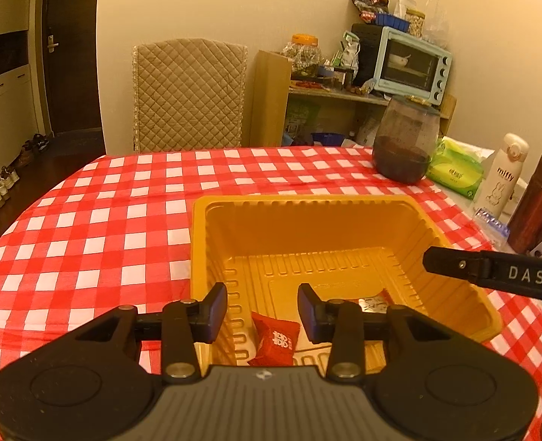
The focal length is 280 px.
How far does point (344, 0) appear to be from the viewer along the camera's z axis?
1024mm

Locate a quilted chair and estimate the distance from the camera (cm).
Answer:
(188,94), 94.3 cm

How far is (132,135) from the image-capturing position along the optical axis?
46.10 inches

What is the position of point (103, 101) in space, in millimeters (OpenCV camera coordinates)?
(-752, -540, 1033)

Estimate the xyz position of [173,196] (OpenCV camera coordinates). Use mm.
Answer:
(-141, -34, 389)

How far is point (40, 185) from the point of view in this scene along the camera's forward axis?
1621mm

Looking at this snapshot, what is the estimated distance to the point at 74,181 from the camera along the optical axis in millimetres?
396

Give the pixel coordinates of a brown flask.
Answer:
[540, 204]

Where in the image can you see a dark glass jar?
(405, 143)

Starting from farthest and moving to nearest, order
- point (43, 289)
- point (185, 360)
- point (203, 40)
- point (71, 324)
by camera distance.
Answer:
point (203, 40) > point (43, 289) > point (71, 324) > point (185, 360)

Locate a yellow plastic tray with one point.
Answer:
[309, 212]

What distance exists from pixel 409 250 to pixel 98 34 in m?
1.334

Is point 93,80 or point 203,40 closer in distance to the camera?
point 203,40

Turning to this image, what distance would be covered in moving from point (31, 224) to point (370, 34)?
131.4 centimetres

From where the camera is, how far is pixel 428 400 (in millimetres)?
44

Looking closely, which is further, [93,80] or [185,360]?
[93,80]

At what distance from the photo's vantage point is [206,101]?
38.66 inches

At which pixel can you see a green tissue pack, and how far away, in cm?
(456, 174), 53.1 cm

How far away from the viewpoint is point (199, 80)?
36.64 inches

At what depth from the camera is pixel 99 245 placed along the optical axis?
295 mm

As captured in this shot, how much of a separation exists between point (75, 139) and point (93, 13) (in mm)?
1283

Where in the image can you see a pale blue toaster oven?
[413, 66]

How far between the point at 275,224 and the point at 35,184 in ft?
7.521
